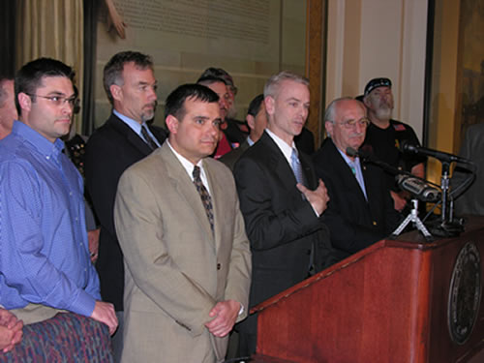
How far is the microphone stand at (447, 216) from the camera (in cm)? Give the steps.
Edge pixels: (452, 162), (438, 237)
Physical span parallel to the image plane ~ 30.1 cm
Apparent span = sqrt((452 - 438)**2 + (237 - 162)**2) = 76 px
Focal length ~ 540 px
Depth = focal length * physical span / apparent span = 540 * 30.1 / 76 = 213.9 cm
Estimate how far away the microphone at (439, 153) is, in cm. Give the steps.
Edge pixels: (401, 146), (468, 163)
Physical span parallel to the image plane ~ 28.9 cm
Apparent span = sqrt((468 - 401)**2 + (163 - 146)**2) = 69 px
Depth = focal length * physical span / apparent span = 540 * 28.9 / 69 = 226.2 cm
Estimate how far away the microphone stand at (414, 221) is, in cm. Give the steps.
Edge pixels: (391, 234), (431, 234)
Physical span parallel to the image plane ~ 14.6 cm
Apparent span = 431 - 391 = 40 px
Depth = focal length * physical span / apparent span = 540 * 14.6 / 40 = 197.1 cm
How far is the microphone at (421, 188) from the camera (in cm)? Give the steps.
Edge pixels: (396, 178), (440, 198)
Physical span parallel to the image plane ~ 19.3 cm
Apparent span = sqrt((440 - 396)**2 + (198 - 178)**2) = 48 px
Depth = focal length * physical span / apparent span = 540 * 19.3 / 48 = 217.1 cm
